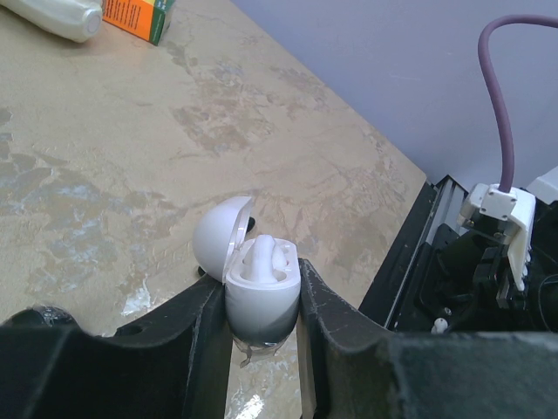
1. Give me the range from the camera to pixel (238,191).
Roughly 35.5 cm.
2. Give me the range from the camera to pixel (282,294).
Roughly 10.0 cm.
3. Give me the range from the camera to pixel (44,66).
Roughly 32.6 cm.
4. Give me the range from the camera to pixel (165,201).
Roughly 30.0 cm.
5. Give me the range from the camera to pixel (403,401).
Roughly 3.0 cm.
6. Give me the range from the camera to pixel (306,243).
Roughly 35.9 cm.
